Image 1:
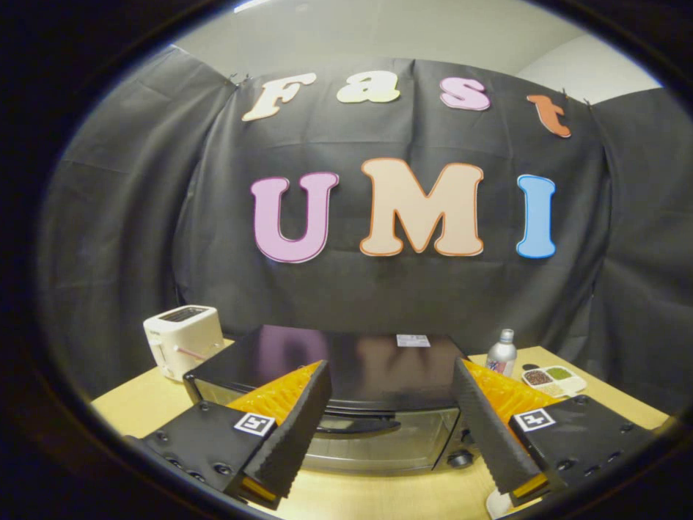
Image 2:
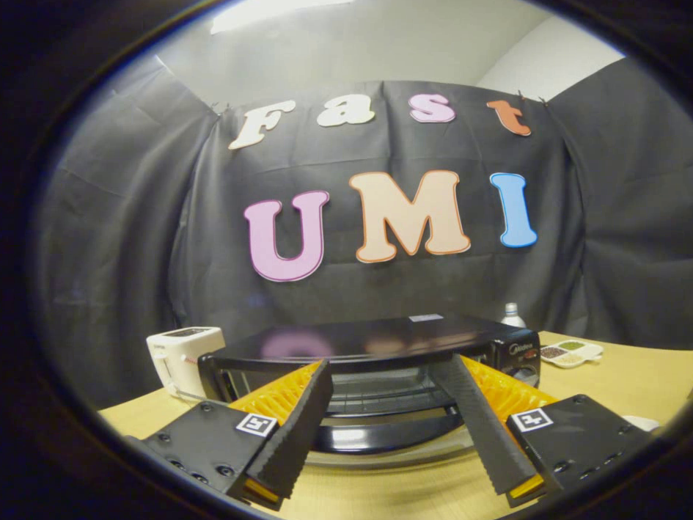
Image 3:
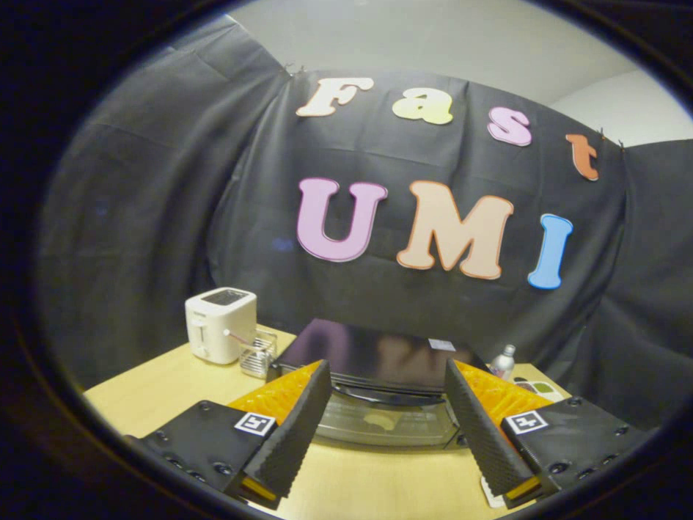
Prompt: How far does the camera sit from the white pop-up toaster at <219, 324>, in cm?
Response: 46.2 cm

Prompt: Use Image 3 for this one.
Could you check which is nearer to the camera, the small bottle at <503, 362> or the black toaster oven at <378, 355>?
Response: the black toaster oven

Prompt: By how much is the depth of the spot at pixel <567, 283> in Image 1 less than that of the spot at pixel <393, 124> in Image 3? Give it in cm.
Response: 18.8 cm

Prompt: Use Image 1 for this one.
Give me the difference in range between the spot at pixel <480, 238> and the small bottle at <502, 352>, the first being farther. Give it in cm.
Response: 23.1 cm

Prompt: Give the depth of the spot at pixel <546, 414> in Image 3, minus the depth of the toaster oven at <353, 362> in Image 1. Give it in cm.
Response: -22.2 cm

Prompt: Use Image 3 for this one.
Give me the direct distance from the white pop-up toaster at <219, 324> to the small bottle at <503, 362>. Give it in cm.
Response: 66.9 cm

